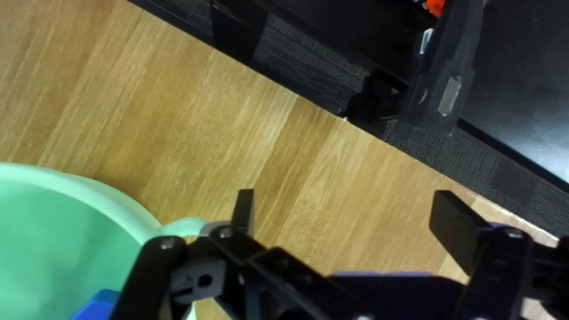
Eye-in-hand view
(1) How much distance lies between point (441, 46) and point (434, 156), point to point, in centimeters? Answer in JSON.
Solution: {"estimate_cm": 90.3}
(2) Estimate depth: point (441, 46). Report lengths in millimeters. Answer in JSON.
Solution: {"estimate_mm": 157}
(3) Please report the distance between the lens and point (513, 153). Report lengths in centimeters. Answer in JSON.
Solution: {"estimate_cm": 21.6}
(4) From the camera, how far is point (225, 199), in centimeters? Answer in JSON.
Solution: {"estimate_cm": 19.6}
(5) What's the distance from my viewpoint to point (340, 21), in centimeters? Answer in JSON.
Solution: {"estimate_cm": 19.2}
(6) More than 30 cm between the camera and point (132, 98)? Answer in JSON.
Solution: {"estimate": false}
